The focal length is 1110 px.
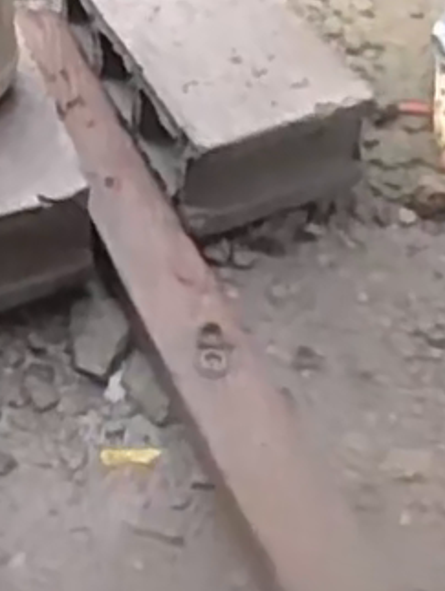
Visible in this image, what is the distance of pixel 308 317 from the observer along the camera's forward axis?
41.67 inches

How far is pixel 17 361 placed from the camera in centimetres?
101.5

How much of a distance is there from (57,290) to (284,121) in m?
0.259

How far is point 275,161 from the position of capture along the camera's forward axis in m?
1.035

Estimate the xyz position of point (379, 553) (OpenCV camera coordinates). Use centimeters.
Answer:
(12.4, 19.9, 90.4)

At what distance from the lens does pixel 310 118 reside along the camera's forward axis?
1.017 meters

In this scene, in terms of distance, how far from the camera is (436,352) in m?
1.042

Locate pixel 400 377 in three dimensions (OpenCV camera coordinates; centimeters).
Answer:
(16.2, 7.3, 102.9)

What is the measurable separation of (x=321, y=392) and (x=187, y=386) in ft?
0.473

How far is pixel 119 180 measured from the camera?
41.86 inches

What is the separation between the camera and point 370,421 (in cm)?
99.7

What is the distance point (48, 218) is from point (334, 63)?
32.0 cm

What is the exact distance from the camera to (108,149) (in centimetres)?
109.4

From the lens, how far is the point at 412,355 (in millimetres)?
1040

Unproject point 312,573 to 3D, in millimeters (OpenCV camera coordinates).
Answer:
(67, 205, 863)

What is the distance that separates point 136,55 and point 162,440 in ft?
1.181
